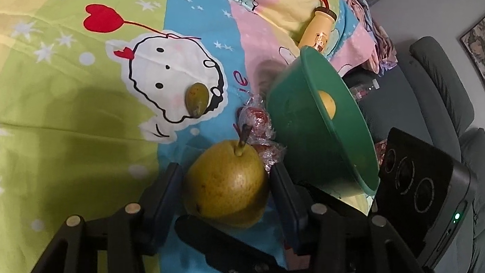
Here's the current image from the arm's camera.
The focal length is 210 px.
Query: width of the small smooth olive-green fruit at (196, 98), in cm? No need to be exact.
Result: about 2 cm
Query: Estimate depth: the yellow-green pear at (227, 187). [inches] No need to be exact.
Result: about 4 in
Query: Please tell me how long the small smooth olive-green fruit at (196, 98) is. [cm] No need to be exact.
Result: about 3 cm
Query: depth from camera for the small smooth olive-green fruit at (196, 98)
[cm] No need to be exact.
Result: about 17 cm
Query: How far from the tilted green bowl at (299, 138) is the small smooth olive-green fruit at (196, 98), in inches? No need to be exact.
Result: about 4 in
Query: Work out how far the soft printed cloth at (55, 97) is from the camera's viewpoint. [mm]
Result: about 99 mm
